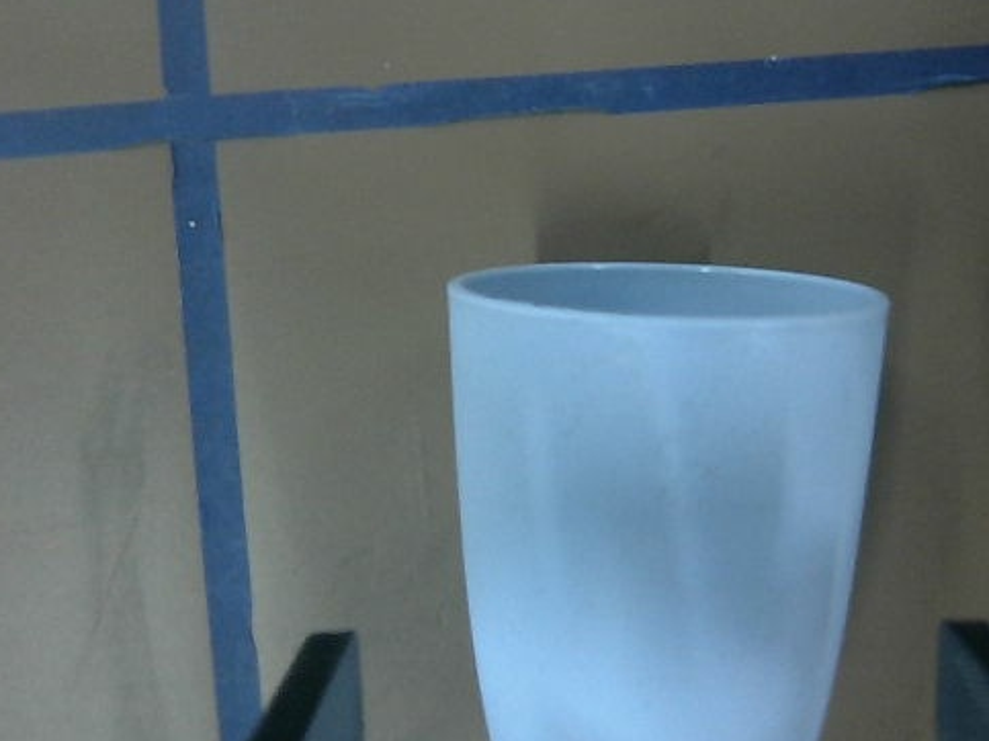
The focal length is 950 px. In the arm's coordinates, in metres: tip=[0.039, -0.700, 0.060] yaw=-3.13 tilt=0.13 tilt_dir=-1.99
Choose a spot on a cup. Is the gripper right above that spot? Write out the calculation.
Cup: pixel (664, 420)
Spot straight below the gripper: (642, 648)
Offset right in the image: about 0.004 m
Offset up in the image: about 0.038 m
Image right, in the arm's axes = (cos(yaw), sin(yaw)) = (cos(-3.13), sin(-3.13)) = (-1.000, -0.012)
Image up, in the arm's axes = (-sin(yaw), cos(yaw)) = (0.012, -1.000)
Move = offset right * image right + offset up * image up = 0.004 * (-1.000, -0.012) + 0.038 * (0.012, -1.000) = (-0.004, -0.038) m
Target = tip + move = (0.039, -0.700) + (-0.004, -0.038) = (0.035, -0.738) m
Distance to move = sqrt((-0.004)^2 + (-0.038)^2) = 0.038 m
Lined up (within 0.02 m)? 0.038 >= 0.02, so no
